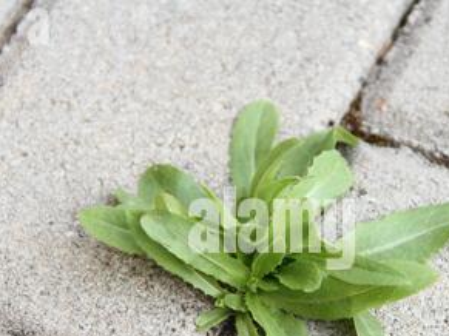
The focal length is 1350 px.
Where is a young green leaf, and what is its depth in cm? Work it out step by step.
Pixel: (343, 298)
Opposite edges: (269, 302), (434, 281)
Size in pixels = sqrt((434 - 269)^2 + (302 - 281)^2) = 166 px
Physical size ≈ 6.5 cm
Distance = focal length * physical size / size in pixels = 1350 * 6.5 / 166 = 52.9 cm
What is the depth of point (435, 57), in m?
0.641
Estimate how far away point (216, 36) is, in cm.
64.3
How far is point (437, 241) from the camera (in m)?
0.552
